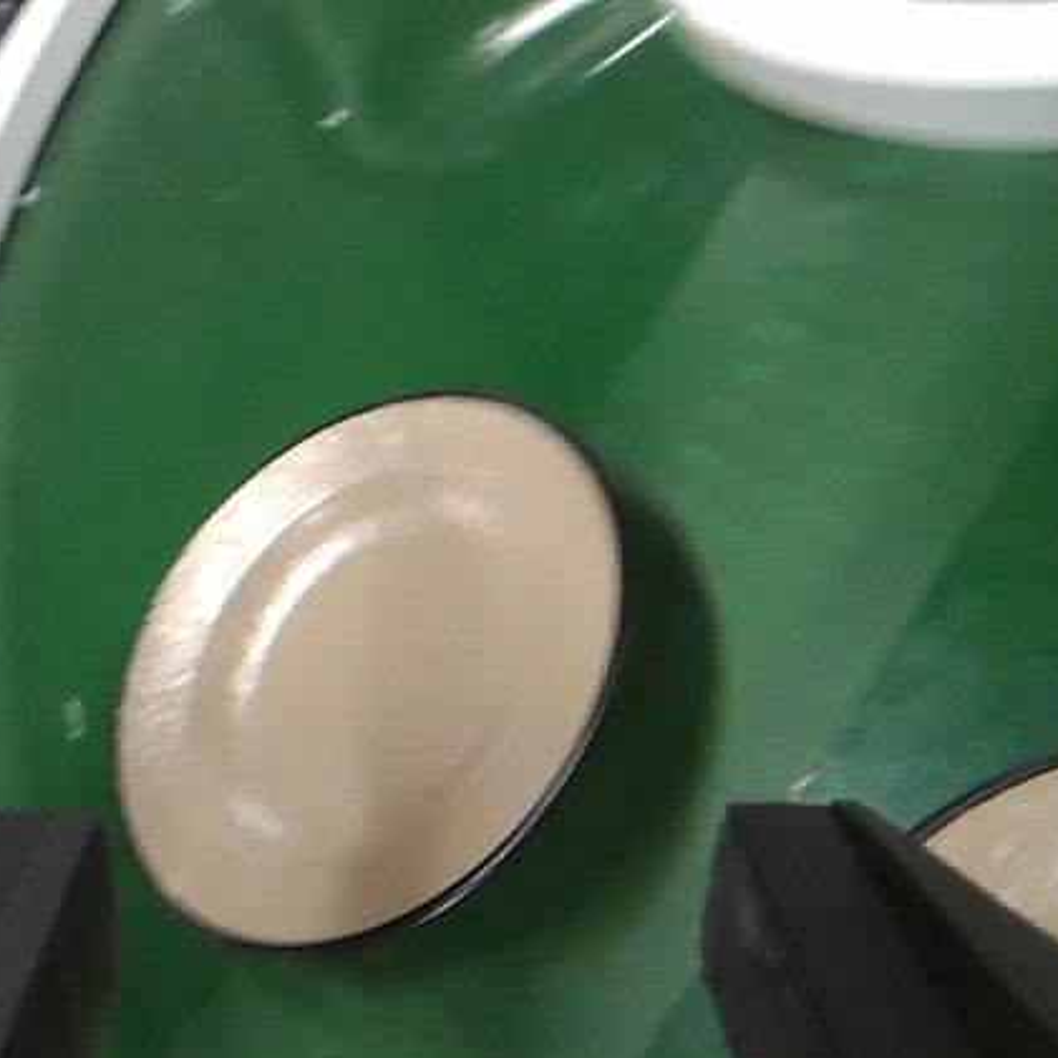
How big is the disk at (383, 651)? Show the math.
True span ~ 21.2 cm
Endpoints: (180, 907), (557, 435)
Apparent span = sqrt((557 - 180)**2 + (907 - 435)**2) = 604 px
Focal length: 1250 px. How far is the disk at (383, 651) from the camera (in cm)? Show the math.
Distance from the camera = focal length * true span / apparent span = 1250 * 21.2 / 604 = 43.9 cm
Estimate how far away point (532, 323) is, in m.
0.550
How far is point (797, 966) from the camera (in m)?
0.095
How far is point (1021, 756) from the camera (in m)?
0.347
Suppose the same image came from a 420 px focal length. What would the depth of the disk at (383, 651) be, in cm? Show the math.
Distance from the camera = focal length * true span / apparent span = 420 * 21.2 / 604 = 14.7 cm
